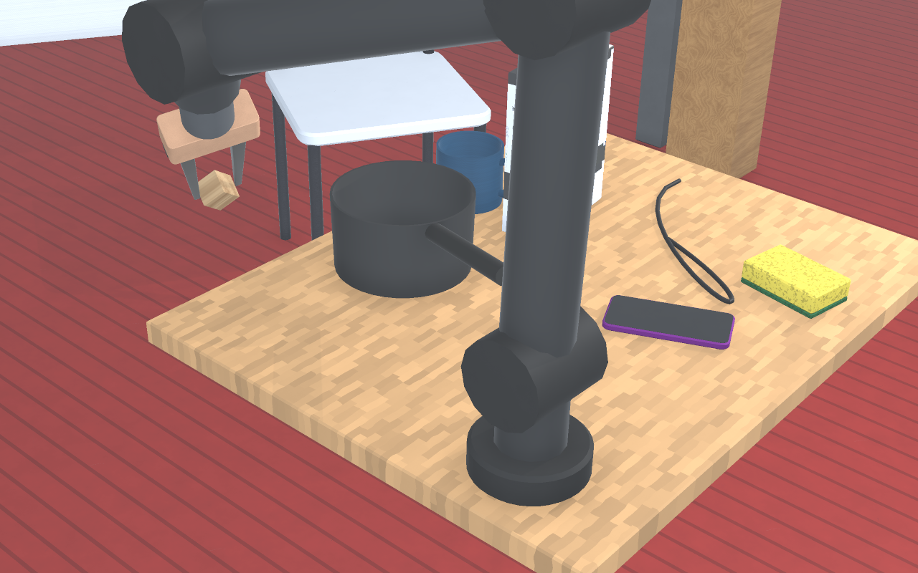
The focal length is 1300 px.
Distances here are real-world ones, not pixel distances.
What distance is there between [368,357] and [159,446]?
1311 mm

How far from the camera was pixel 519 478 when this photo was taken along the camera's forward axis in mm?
1162

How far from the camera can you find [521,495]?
3.836 feet

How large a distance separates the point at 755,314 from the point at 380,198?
0.472m

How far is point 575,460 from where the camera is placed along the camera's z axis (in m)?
1.182

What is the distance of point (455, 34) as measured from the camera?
1.007m

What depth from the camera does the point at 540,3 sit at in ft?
3.085

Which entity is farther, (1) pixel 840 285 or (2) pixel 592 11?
(1) pixel 840 285

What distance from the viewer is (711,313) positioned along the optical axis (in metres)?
1.455

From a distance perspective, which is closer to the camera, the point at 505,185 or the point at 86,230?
the point at 505,185

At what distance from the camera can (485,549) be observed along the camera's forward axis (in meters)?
2.336

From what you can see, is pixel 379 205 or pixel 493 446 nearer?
pixel 493 446

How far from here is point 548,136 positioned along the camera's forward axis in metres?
1.009

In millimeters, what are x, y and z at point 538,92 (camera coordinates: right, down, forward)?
(61, -149, 994)

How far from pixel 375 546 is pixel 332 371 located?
104.8 centimetres

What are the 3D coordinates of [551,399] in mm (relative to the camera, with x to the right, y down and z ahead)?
(80, 98, 1120)

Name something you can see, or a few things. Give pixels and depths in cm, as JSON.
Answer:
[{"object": "block", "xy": [217, 190], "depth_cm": 139.8}]

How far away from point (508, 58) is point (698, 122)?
102.2 cm
